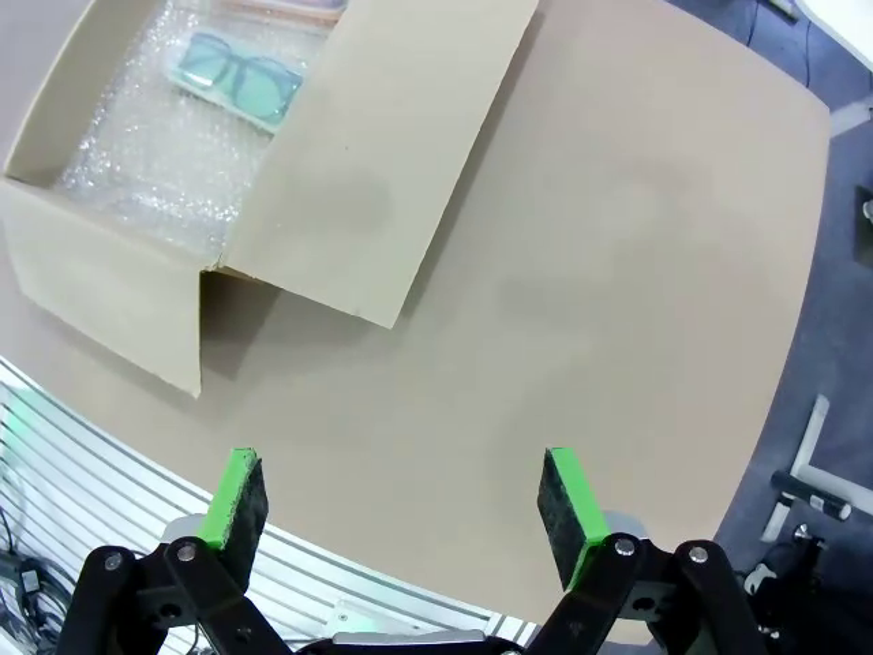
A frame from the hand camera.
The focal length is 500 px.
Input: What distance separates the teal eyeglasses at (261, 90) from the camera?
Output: 0.35 m.
